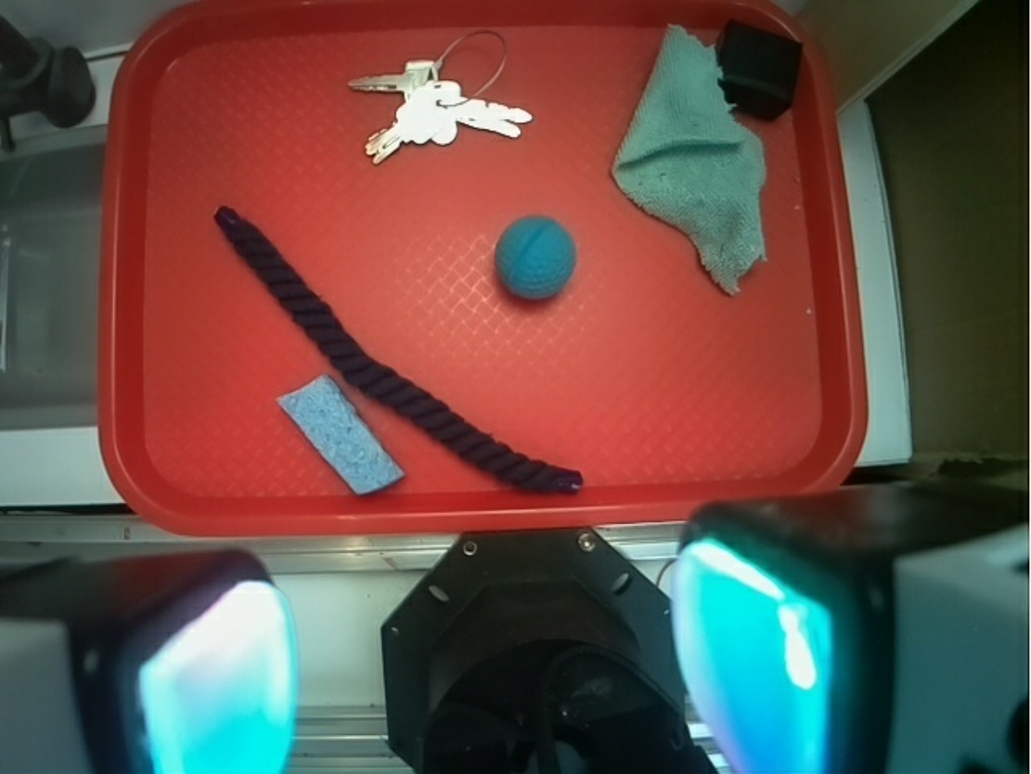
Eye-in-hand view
### Can you tell how far the tray is from the camera?
277 mm, roughly.

### How wide must the gripper open to fit around the blue ball?
I'd estimate 39 mm.

